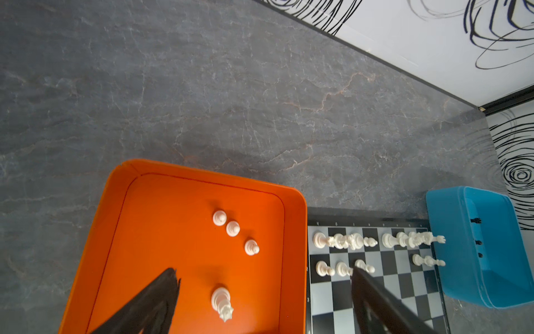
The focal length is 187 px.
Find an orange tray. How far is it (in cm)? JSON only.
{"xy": [295, 260], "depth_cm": 20.6}
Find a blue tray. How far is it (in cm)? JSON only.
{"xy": [476, 260], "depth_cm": 30.1}
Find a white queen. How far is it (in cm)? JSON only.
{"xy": [221, 302], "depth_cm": 17.6}
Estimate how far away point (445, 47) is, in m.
0.442
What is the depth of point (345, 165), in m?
0.318
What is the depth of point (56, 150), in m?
0.181
